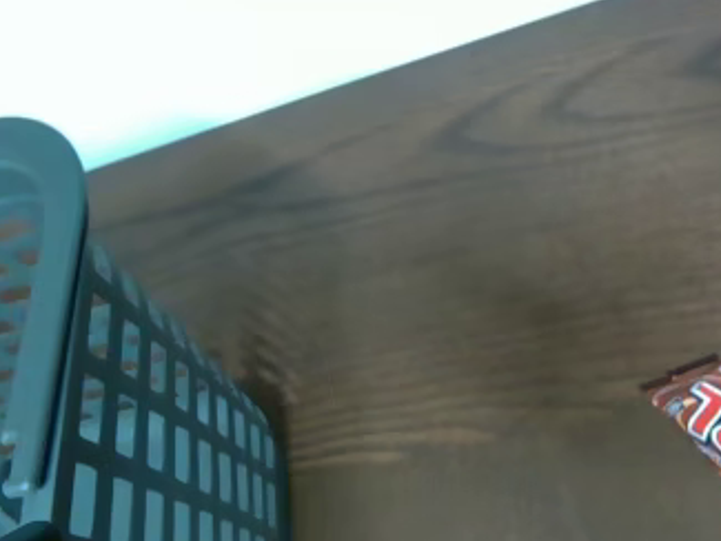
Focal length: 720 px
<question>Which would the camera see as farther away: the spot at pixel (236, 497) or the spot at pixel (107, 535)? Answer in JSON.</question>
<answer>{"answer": "spot at pixel (236, 497)"}</answer>
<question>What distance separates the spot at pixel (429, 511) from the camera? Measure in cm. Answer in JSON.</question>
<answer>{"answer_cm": 45.9}</answer>
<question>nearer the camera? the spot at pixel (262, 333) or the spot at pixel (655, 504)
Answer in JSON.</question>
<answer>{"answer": "spot at pixel (655, 504)"}</answer>
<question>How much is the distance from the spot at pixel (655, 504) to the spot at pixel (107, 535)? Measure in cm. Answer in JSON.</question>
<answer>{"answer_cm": 30.7}</answer>
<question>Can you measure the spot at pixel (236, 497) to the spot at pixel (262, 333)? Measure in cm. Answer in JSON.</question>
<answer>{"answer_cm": 18.9}</answer>
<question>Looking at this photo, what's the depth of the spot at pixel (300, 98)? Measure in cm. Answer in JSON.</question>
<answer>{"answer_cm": 69.4}</answer>
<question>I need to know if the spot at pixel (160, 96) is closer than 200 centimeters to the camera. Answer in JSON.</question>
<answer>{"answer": true}</answer>
